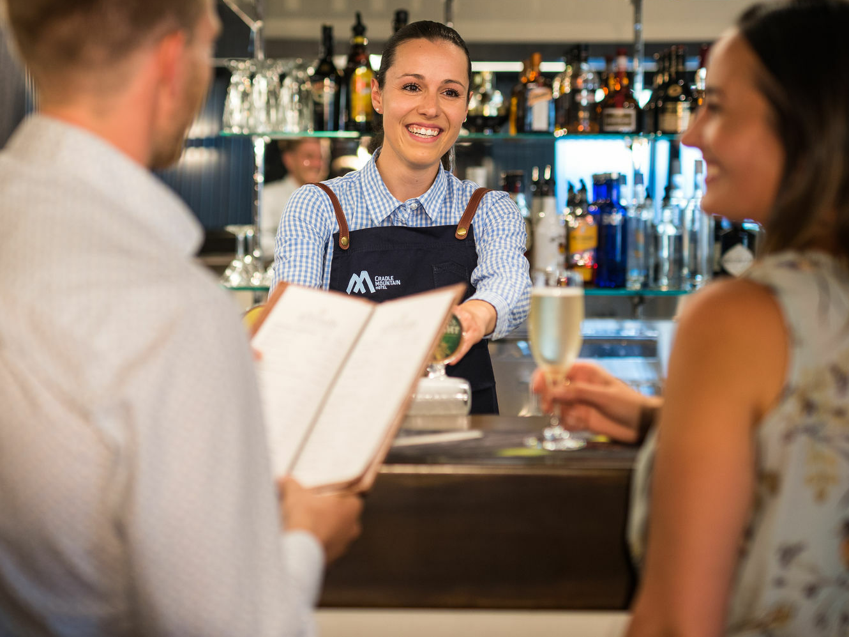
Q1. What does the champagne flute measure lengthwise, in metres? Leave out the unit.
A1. 0.24

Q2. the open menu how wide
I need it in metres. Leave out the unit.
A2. 0.25

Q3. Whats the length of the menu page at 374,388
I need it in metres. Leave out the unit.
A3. 0.28

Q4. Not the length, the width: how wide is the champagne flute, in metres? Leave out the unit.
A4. 0.07

